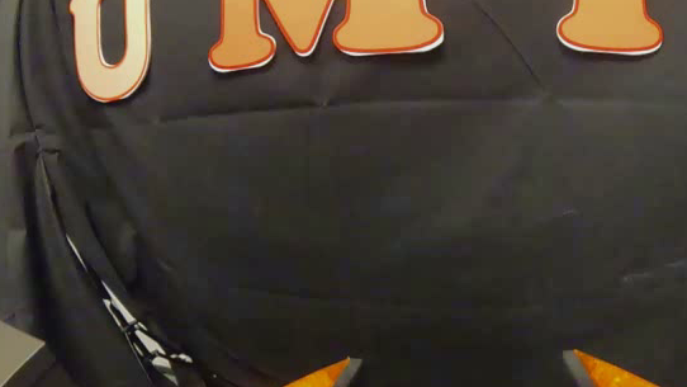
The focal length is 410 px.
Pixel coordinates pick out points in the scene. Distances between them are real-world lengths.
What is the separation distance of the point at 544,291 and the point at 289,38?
0.64m

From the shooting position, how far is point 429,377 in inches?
30.65

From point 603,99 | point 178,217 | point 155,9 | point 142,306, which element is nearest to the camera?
point 603,99

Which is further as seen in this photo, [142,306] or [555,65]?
[142,306]

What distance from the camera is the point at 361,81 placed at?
1.941 feet

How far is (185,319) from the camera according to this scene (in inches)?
38.32

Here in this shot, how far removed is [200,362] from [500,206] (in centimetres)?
104.1

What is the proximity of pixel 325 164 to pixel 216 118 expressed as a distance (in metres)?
0.22

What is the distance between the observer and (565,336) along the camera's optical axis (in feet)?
2.13

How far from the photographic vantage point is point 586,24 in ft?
1.52

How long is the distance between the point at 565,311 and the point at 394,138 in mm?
466

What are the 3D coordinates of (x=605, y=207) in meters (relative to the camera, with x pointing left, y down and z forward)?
(-0.404, 0.026, 0.544)

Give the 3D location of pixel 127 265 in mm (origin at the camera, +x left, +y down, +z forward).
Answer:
(602, 212, 969)

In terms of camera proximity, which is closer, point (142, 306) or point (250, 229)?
point (250, 229)

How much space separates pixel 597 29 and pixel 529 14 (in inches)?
4.17

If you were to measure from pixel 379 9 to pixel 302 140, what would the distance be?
0.26 m

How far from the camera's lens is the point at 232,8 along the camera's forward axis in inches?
23.83

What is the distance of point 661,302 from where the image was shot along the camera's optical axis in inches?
22.18

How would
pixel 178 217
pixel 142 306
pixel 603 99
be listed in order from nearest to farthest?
pixel 603 99
pixel 178 217
pixel 142 306

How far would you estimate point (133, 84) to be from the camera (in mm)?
719

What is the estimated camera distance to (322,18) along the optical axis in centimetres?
57.2

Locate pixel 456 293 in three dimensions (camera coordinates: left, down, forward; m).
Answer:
(-0.192, 0.203, 0.677)

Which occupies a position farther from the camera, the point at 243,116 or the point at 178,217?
the point at 178,217
